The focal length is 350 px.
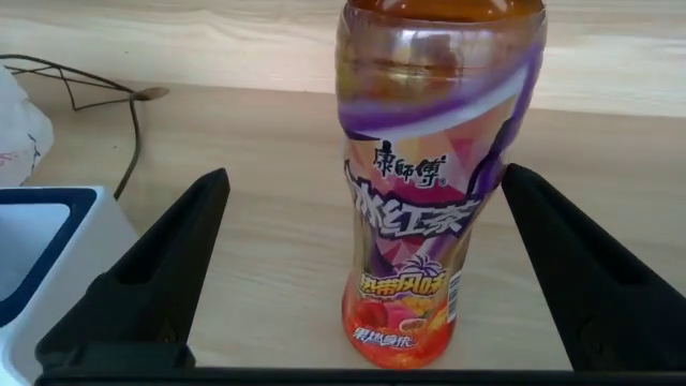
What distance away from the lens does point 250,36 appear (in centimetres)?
47.3

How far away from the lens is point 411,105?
0.093 metres

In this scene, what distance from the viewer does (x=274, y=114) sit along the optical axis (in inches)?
17.67

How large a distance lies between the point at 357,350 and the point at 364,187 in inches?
4.74

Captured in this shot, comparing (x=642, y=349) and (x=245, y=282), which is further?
(x=245, y=282)

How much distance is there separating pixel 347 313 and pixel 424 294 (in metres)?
0.058

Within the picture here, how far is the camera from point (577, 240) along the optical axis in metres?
0.084

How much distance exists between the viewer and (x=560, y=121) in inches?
15.86

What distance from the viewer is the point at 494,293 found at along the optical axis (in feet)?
0.772

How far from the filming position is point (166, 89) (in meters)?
0.525

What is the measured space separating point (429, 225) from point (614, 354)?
2.35 inches

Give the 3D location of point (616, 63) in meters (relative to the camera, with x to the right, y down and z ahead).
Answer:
(0.297, -0.141, 0.381)

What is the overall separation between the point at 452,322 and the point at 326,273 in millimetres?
93

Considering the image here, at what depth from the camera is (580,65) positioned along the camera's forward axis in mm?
390

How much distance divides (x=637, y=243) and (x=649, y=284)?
0.251 metres

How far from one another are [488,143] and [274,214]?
22.7cm

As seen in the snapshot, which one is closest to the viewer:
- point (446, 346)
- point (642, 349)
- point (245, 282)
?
point (642, 349)

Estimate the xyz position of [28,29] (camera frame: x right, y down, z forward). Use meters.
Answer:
(-0.484, -0.253, 0.543)

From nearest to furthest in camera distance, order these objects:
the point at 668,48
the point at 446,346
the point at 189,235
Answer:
the point at 189,235, the point at 446,346, the point at 668,48

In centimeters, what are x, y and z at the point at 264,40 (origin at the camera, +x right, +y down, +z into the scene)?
(-10.4, -20.5, 47.0)

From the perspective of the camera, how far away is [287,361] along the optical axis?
0.205 m

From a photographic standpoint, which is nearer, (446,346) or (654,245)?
(446,346)

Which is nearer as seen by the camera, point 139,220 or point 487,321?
point 487,321
